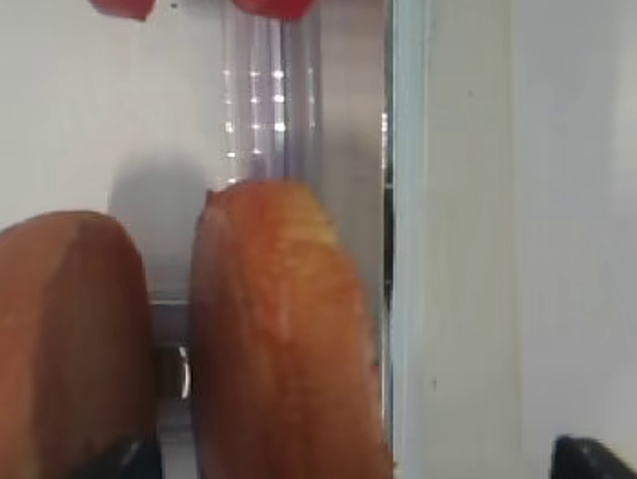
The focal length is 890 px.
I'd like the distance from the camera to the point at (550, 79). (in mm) ~205 mm
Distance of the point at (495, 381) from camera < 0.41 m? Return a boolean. true
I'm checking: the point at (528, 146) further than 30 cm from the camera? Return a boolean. false
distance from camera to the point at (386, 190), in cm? ~20.8 cm
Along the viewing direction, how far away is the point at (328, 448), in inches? ~4.6 in
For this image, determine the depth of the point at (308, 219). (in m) ~0.137 m
